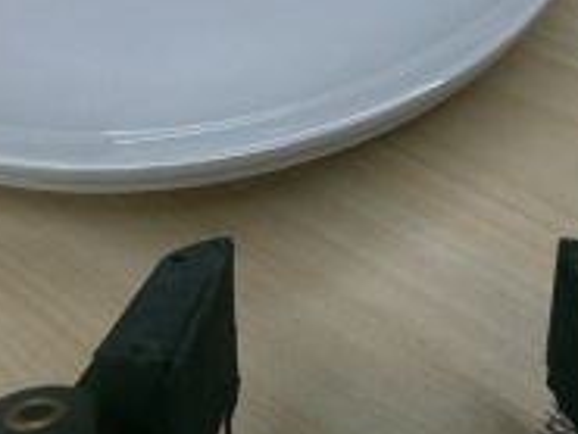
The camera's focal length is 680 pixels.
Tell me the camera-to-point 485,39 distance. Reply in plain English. The depth is 13.7 centimeters.
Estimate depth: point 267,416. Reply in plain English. It's 11.8 centimeters away.
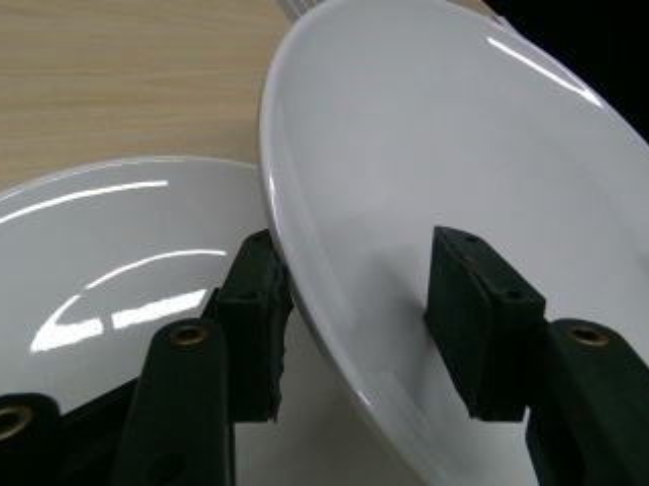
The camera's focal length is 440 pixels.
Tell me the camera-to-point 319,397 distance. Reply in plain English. The depth is 15.7 centimeters.
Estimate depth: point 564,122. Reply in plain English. It's 19.3 centimeters away.
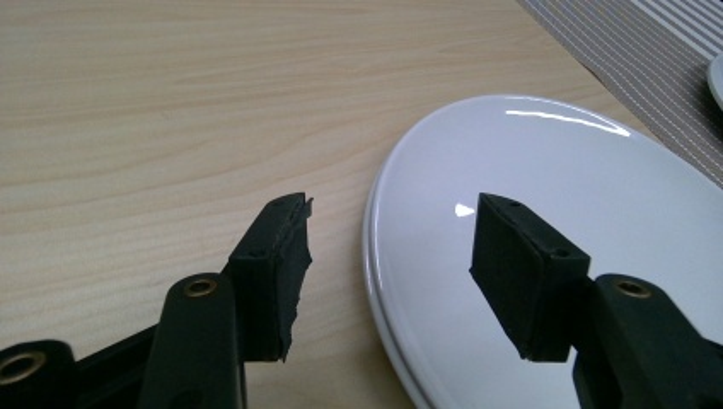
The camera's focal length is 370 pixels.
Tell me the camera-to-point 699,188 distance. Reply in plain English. The depth is 19.9 centimeters.
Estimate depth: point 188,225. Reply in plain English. It's 15.9 centimeters away.
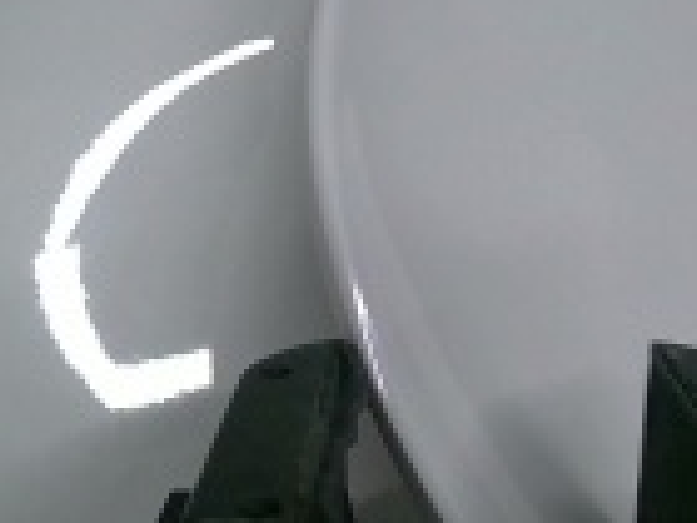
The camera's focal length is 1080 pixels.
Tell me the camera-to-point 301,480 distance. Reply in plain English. The depth is 7.6 centimeters.
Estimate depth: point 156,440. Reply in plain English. It's 10.1 centimeters away.
